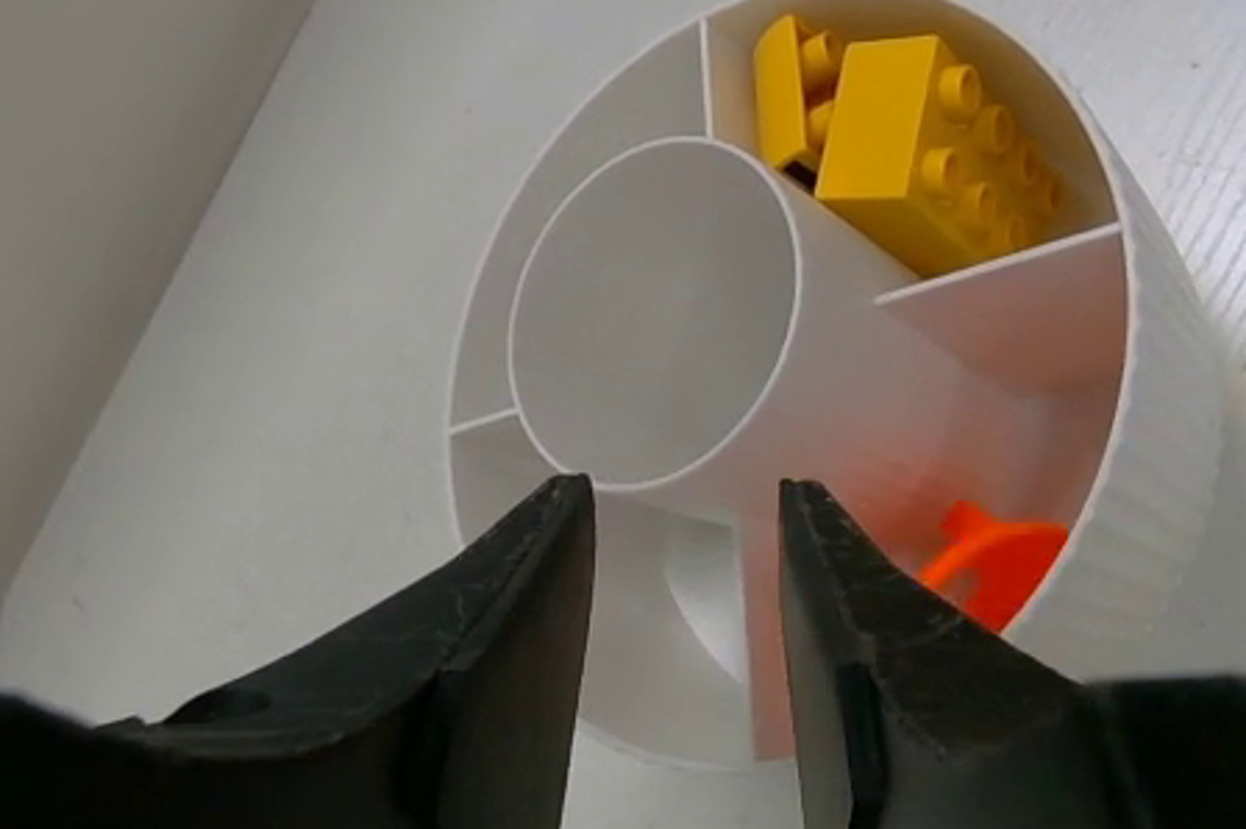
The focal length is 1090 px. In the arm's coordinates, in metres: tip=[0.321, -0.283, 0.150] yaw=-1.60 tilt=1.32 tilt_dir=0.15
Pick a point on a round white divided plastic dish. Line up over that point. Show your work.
Round white divided plastic dish: at (685, 337)
Going straight down, the gripper lands at: (1026, 621)
Offset right in the picture: about -0.031 m
Offset up in the picture: about 0.047 m
Picture right, in the arm's axes = (cos(yaw), sin(yaw)) = (cos(-1.60), sin(-1.60)) = (-0.029, -1.000)
Picture up, in the arm's axes = (-sin(yaw), cos(yaw)) = (1.000, -0.029)
Move = offset right * picture right + offset up * picture up = -0.031 * (-0.029, -1.000) + 0.047 * (1.000, -0.029) = (0.048, 0.030) m
Goal = tip + move = (0.321, -0.283) + (0.048, 0.030) = (0.369, -0.253) m
Length of the move = sqrt(0.048^2 + 0.030^2) = 0.057 m
Lined up to begin with (within 0.02 m)? 0.057 >= 0.02, so no
